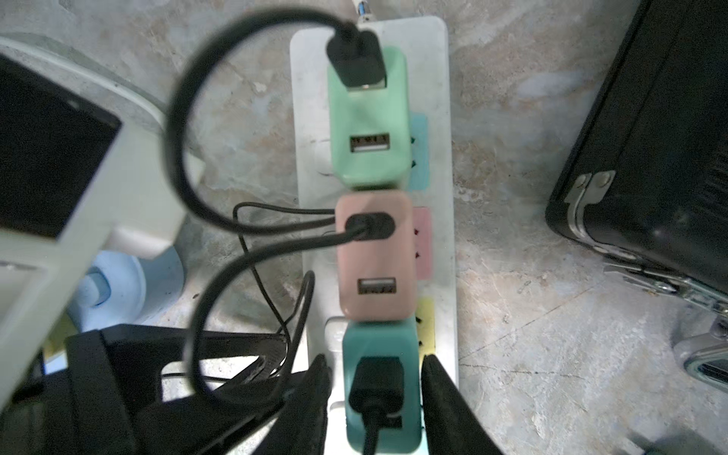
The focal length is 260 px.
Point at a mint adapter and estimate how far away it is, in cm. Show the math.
Position in the image: (366, 114)
Endpoints: (329, 120), (409, 116)
Size in pixels = √((409 - 329)² + (120 - 116)²) = 80 px
Physical size ≈ 2.5 cm
Distance from the camera = focal length × physical size / size in pixels = 260 × 2.5 / 80 = 8.1 cm
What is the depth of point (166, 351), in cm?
10.5
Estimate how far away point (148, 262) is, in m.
0.14
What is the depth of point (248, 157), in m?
0.16
